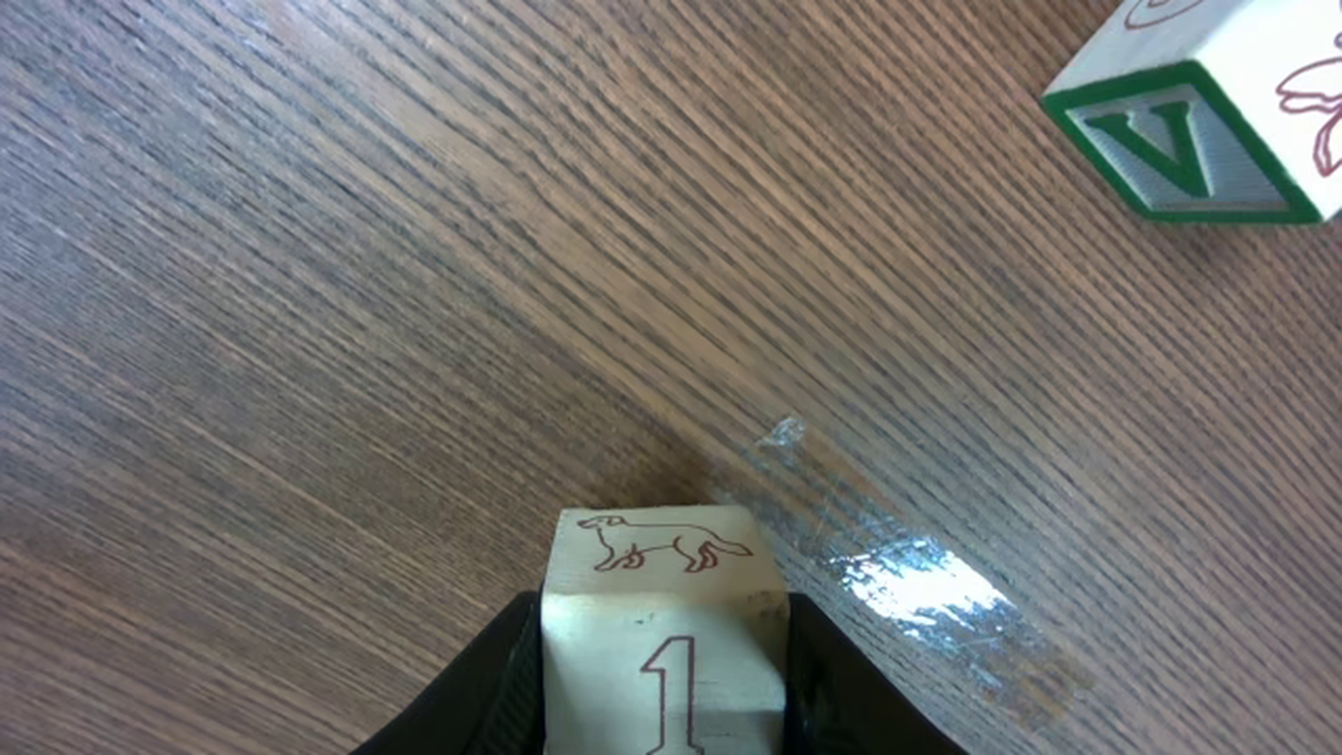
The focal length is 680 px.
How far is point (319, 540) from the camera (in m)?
0.112
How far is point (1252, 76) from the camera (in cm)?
8.1
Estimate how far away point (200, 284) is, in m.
0.100
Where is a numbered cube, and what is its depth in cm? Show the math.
Location: (663, 598)
Edge pixels: (542, 630), (785, 630)
Span in pixels = 785 - 542 = 243 px
Actual span ~ 3.0 cm
Depth = focal length * actual span / span in pixels = 680 * 3.0 / 243 = 8.4 cm
